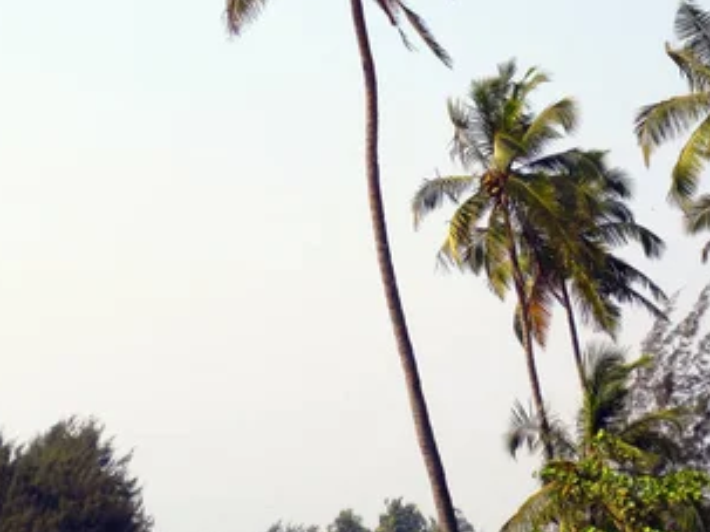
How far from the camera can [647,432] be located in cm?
3023

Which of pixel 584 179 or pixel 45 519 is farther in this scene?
pixel 45 519

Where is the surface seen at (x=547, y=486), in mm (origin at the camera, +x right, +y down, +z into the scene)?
(3482, 3985, 25052)

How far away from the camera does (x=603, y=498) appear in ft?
77.4

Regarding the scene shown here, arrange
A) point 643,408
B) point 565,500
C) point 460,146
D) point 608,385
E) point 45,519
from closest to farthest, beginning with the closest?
point 565,500
point 608,385
point 460,146
point 643,408
point 45,519

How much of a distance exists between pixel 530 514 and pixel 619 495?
3220 millimetres

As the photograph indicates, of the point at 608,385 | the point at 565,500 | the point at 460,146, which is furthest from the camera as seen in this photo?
the point at 460,146

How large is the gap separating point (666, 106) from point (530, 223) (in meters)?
4.48

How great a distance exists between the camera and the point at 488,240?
1391 inches

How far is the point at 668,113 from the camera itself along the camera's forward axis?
108 ft

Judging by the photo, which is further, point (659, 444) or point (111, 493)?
point (111, 493)

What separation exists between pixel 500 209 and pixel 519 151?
5.06 feet

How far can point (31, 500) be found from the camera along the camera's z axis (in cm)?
7086

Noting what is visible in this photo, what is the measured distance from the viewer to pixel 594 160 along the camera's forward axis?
37745 millimetres

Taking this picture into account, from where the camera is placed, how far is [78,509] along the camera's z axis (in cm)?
7079

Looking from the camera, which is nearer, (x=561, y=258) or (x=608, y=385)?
(x=608, y=385)

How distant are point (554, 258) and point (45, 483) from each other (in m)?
42.9

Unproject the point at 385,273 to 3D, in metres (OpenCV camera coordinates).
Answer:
(0.55, 0.12, 24.75)

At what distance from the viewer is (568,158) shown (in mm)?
35251

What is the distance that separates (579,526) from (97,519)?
50447mm

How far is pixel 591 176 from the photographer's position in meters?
36.3

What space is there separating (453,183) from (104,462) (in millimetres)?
44703

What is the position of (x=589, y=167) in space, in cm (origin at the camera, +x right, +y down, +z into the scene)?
(614, -258, 3597)
